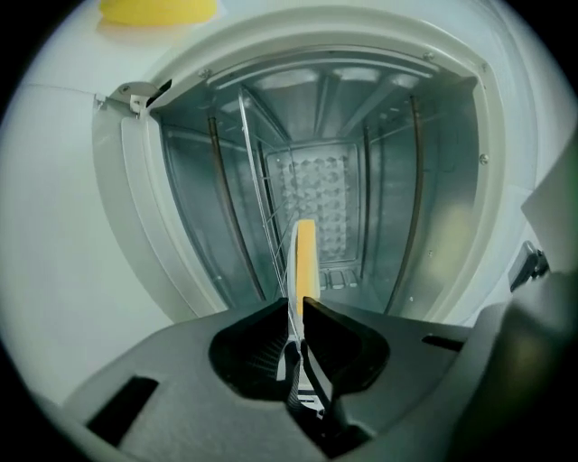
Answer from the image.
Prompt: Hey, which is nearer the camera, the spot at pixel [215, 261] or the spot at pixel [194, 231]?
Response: spot at pixel [194, 231]

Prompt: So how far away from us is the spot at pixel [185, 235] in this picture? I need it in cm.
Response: 9.3

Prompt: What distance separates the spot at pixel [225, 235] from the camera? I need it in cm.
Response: 13.6

